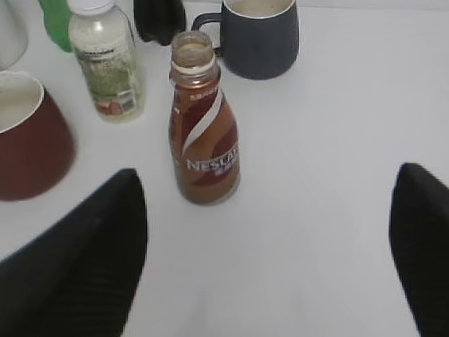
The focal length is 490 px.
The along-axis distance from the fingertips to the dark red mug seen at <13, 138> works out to 0.236 m.
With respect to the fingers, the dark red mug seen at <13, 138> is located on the left.
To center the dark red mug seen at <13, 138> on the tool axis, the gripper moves 0.192 m to the left and 0.107 m down.
